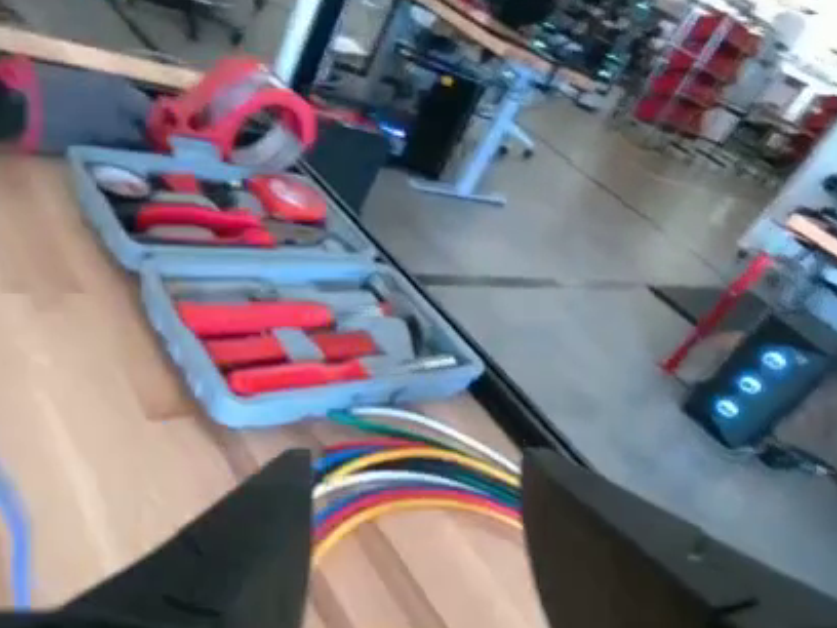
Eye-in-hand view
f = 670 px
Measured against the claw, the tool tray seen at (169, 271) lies left.
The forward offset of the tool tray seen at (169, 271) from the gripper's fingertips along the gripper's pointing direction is two hundred seventy-seven millimetres.
